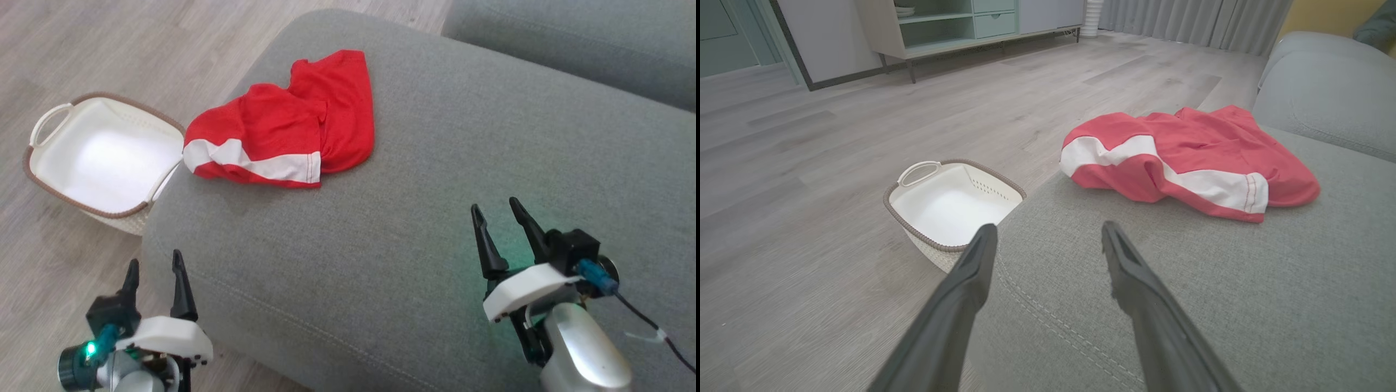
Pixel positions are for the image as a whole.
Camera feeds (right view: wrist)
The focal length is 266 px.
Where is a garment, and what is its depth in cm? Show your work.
Location: (1189, 153)
Opposite edges: (1071, 131), (1316, 178)
Span in the image = √((1316 - 1071)² + (178 - 131)²) = 249 px
Actual span ≈ 24.4 cm
Depth = focal length · actual span / span in the image = 266 · 24.4 / 249 = 26.1 cm
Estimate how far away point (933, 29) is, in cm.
172.4
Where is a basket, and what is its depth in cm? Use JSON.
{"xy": [949, 202], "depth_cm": 68.1}
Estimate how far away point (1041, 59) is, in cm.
219.9
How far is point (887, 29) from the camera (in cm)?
145.2
